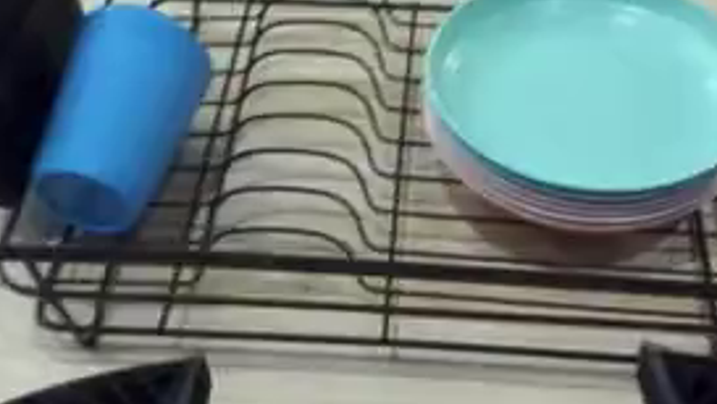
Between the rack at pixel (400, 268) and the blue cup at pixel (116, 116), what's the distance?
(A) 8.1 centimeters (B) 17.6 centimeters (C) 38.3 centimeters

(B)

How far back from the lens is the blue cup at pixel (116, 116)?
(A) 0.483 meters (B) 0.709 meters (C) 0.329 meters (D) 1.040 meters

(A)

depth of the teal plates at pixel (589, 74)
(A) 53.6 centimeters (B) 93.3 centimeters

(A)

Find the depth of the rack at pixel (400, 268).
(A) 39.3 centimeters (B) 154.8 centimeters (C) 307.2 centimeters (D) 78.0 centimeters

(A)

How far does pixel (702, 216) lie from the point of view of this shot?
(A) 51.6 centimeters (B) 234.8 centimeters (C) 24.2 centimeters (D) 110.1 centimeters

(A)

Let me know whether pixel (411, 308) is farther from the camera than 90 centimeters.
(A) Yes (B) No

(B)

